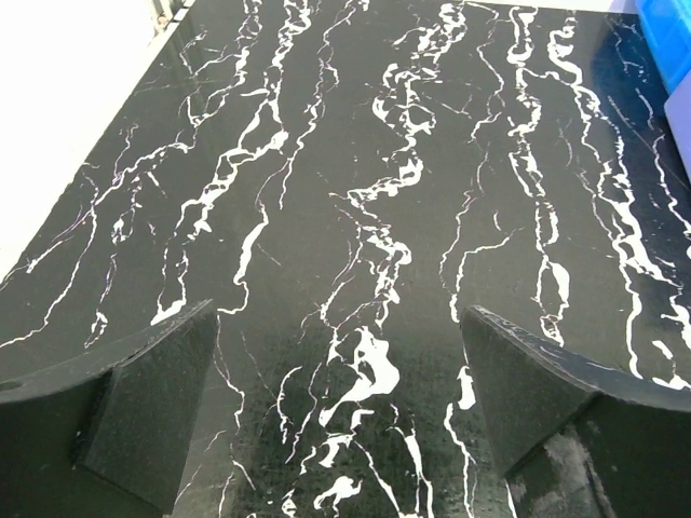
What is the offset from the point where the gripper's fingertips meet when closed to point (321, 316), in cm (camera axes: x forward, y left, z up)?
(9.9, 1.3, -1.2)

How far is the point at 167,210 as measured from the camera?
291mm

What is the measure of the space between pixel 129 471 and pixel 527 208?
0.277 meters

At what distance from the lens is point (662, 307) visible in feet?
0.820

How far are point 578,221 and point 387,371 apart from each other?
17.1cm

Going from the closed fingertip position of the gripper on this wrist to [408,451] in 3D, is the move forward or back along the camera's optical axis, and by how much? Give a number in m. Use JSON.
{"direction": "forward", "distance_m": 0.059}

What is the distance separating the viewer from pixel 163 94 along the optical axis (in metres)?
0.361

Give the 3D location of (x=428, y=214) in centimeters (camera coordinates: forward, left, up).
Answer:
(28.8, -5.5, 3.3)

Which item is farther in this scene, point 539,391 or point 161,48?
point 161,48

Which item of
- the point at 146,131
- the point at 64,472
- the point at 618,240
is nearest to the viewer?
the point at 64,472

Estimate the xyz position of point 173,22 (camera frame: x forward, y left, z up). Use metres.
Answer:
(0.443, 0.185, 0.256)

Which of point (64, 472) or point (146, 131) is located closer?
point (64, 472)

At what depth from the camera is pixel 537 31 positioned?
41.2cm

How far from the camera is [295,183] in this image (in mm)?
304

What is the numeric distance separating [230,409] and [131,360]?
0.140m

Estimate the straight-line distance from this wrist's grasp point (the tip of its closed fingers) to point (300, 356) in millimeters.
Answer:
95

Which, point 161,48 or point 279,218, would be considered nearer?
point 279,218

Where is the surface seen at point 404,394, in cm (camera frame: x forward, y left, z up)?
(22.3, -3.0, -7.0)

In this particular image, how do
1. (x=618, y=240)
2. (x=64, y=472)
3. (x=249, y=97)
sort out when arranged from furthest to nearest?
(x=249, y=97) → (x=618, y=240) → (x=64, y=472)

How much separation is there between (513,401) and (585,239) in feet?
0.700

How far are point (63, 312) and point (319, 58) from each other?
0.296 metres

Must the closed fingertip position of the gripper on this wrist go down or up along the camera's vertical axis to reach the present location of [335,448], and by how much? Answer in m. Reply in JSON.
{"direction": "down", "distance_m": 0.073}

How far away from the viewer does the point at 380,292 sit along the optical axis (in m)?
0.256

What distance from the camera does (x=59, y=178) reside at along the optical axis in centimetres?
30.8

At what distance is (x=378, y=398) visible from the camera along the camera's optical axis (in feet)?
0.728

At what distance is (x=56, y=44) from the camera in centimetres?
35.5

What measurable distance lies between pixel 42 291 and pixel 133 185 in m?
0.094
